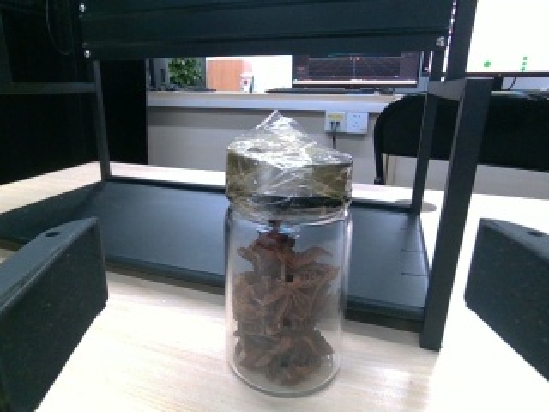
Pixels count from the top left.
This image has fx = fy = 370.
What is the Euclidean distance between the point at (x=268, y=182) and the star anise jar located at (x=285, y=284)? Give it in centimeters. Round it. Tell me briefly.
My estimate is 5 cm.
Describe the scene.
A clear glass jar of dried brown star anise, its lid wrapped in clear plastic, stands on a pale wooden table. Behind it is a black frame with a dark flat base. Farther back are a desk with a monitor, a wall socket, a plant and a black chair.
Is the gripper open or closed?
Open
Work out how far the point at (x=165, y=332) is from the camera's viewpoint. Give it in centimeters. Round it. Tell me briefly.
26 cm.
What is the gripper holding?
The gripper isn't holding anything; its two black jaws are apart, with a glass jar standing beyond them.
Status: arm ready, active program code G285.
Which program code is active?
G285
